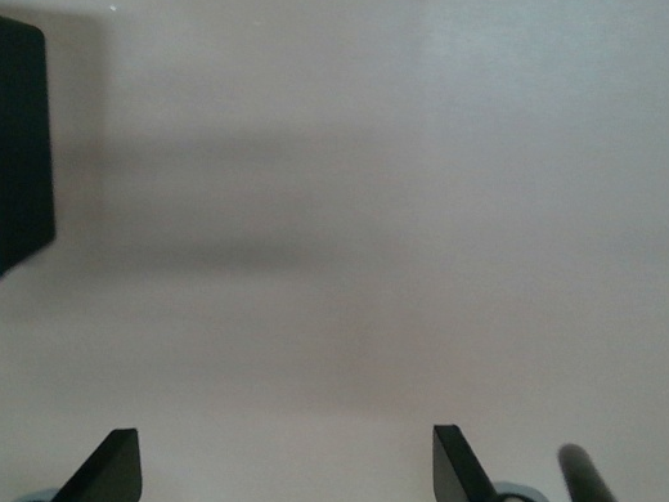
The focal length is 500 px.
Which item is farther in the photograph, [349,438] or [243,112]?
[349,438]

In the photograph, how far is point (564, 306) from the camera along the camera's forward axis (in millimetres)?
509

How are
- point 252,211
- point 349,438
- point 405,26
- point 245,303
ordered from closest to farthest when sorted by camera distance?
point 405,26
point 252,211
point 245,303
point 349,438

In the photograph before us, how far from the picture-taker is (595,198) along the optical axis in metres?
0.472

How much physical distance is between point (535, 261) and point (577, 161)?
102mm

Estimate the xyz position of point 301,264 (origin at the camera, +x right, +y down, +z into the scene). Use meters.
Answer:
(-0.035, 0.014, 0.525)

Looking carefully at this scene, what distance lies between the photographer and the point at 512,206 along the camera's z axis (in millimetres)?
482

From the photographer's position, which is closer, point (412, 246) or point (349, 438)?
point (412, 246)

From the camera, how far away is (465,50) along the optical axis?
17.51 inches

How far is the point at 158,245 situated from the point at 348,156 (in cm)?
22.7

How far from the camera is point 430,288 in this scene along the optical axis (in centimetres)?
51.8

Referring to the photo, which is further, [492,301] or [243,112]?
[492,301]

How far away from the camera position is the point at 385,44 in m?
0.449

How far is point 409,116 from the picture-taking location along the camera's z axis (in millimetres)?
467

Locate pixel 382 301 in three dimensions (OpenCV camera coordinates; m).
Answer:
(0.051, 0.054, 0.528)

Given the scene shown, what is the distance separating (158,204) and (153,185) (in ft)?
0.064

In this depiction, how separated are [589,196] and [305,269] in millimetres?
285

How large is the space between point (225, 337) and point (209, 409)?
4.08 inches

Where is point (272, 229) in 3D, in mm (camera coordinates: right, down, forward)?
(-65, -22, 516)

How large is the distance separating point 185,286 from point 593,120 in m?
0.438

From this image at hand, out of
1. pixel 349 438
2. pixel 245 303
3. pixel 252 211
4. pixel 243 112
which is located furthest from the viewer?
pixel 349 438

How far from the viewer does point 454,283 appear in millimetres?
513

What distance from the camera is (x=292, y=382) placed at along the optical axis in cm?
57.1
